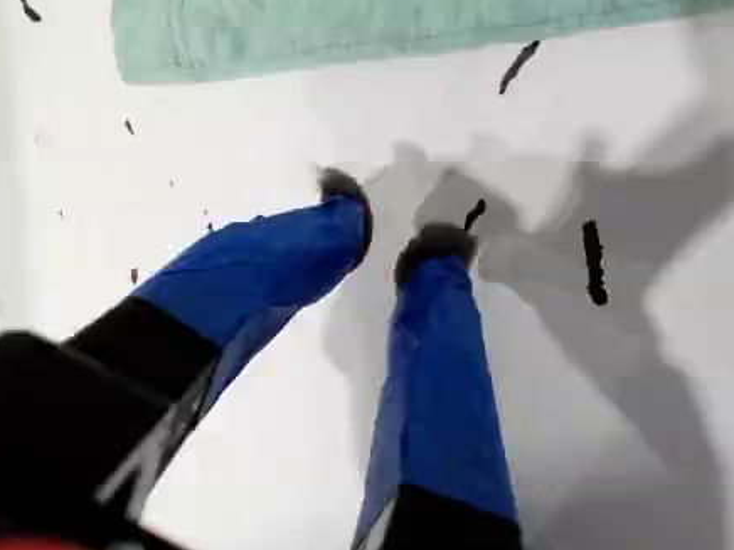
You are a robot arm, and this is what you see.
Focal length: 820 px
Question: Distance between the spot at x=512, y=259 and the spot at x=256, y=96 please
I need it in centimetres. Tell me briefly.
Answer: Close to 6.7 cm.

Question: Give me the range from the camera to the spot at x=519, y=436. I need it in centimetres. Tell me briefly.
Answer: Around 17.3 cm.

Question: Tell me the distance from the camera to the spot at x=623, y=61. I need it in centimetres. Tell me briefly.
Answer: The camera is 14.4 cm from the spot at x=623, y=61.

Question: Assess if the spot at x=579, y=276 is at a larger distance from the camera than the spot at x=256, y=96.
Answer: No

Question: How far off is the spot at x=372, y=93 from whoever took this picture in centimetres? Tell me briefly.
Answer: The camera is 17.0 cm from the spot at x=372, y=93.

Question: What depth would a depth sensor at the camera report for the spot at x=512, y=259 in centimetres? Tell me briefly.
Answer: It's about 16.4 cm away.

Question: how far away is the spot at x=670, y=352 from the camera in this shot
I need it in centimetres. Tell me briefly.
Answer: About 15.2 cm from the camera.

Question: Please compute the straight-line distance between the spot at x=519, y=436 and the spot at x=623, y=61. I need it in centimetres. Tell me briefly.
Answer: Looks like 7.8 cm.

